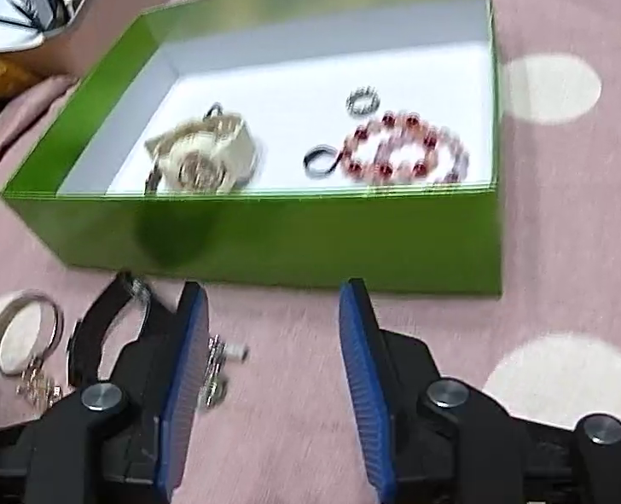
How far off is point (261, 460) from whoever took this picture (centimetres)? about 21.9 cm
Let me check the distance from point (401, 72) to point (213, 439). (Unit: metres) about 0.262 m
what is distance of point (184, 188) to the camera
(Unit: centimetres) about 31.1 cm
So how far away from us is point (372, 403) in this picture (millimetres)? about 90 mm
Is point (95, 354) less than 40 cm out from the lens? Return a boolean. true
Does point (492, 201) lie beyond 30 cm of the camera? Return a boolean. false
